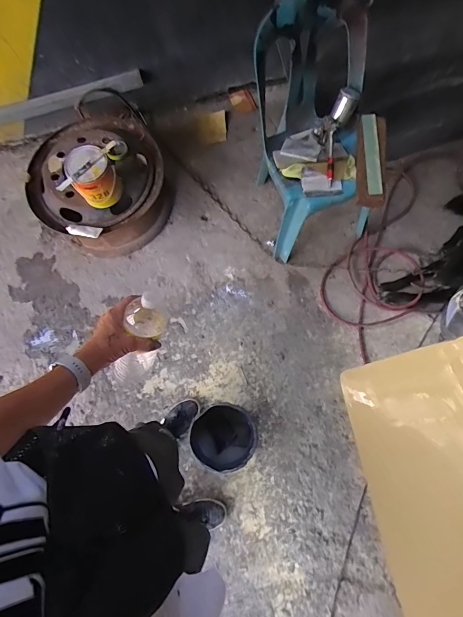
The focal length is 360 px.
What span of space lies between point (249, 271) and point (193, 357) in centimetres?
43.6

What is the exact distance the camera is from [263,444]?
4.474 feet

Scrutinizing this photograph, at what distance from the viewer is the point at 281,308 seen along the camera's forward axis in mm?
1524

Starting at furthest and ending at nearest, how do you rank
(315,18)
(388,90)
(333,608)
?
(388,90) > (333,608) > (315,18)

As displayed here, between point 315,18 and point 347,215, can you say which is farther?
point 347,215

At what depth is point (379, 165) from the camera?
1.207 metres

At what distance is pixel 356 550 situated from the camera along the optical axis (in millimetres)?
1270

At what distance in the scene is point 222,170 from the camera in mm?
1841

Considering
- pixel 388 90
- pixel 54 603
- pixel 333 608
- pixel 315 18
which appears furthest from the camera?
pixel 388 90

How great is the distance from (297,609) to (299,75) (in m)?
1.847

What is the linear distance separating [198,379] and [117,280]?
55.9cm

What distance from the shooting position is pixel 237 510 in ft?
4.322

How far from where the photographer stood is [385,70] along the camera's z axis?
1339mm

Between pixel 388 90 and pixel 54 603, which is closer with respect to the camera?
pixel 54 603

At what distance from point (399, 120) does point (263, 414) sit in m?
1.335

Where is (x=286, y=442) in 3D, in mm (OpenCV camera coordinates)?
(211, 511, 1369)

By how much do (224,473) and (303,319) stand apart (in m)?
0.687

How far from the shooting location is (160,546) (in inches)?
11.60

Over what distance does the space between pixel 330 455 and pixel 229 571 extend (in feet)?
1.772

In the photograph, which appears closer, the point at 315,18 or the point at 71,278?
the point at 315,18

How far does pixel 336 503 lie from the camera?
4.328 feet

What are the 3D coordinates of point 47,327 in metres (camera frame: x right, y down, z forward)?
(-0.750, 0.079, 1.461)

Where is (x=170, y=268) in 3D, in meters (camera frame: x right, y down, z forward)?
(-0.276, -0.182, 1.611)
